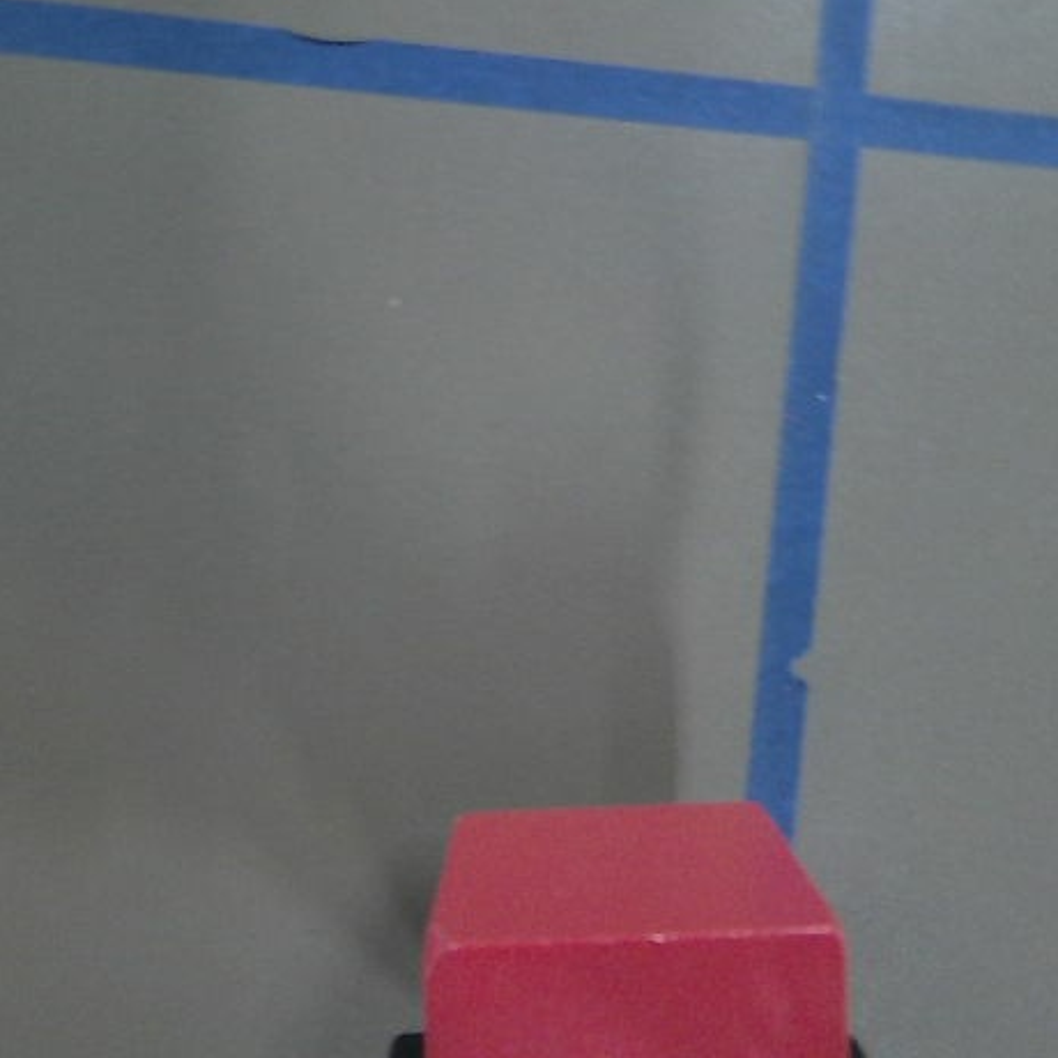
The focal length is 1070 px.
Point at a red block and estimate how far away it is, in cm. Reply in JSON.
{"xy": [624, 930], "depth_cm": 12.5}
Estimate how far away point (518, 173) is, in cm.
19.9
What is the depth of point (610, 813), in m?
0.164
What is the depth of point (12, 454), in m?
0.192
